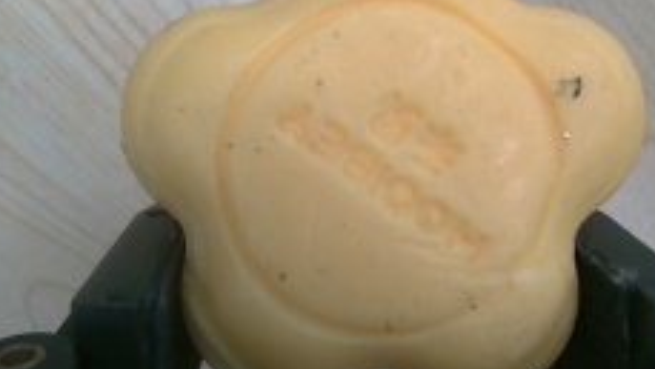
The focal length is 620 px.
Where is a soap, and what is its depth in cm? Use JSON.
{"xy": [384, 118], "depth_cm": 6.7}
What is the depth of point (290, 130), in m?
0.07
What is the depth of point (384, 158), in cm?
6.8
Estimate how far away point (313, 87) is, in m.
0.07
